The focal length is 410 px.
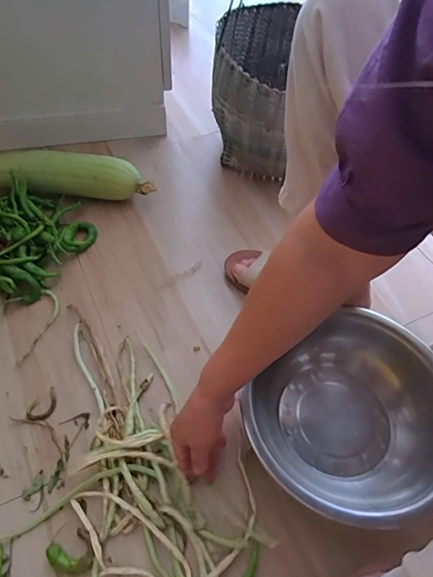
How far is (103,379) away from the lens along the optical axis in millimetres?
615

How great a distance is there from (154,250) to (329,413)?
402 mm

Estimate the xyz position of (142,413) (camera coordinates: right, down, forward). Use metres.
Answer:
(-0.107, 0.179, 0.591)

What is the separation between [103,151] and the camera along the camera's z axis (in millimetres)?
940

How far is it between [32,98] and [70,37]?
0.165m

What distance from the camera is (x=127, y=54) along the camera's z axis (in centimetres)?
75.7

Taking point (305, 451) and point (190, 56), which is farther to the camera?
point (190, 56)

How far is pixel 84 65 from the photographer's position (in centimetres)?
70.9

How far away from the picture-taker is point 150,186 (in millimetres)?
788

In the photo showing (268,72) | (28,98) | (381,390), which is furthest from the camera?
(268,72)

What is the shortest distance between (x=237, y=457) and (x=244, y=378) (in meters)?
0.149

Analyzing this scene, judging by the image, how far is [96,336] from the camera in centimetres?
64.6

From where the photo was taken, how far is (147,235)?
771 millimetres

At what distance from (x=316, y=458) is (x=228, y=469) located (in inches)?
4.87

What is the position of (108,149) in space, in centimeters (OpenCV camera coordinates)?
(-25.0, -32.2, 93.4)

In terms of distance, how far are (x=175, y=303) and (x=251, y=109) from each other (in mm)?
355

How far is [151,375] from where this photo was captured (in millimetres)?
611

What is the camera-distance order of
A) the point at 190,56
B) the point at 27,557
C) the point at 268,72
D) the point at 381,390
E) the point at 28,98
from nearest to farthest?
1. the point at 27,557
2. the point at 381,390
3. the point at 28,98
4. the point at 268,72
5. the point at 190,56

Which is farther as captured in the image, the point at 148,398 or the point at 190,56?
the point at 190,56

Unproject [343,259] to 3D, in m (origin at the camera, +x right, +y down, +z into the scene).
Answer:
(0.113, -0.026, 0.371)

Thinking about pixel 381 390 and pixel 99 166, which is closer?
pixel 381 390

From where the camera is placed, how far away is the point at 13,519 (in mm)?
500

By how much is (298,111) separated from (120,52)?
454 mm
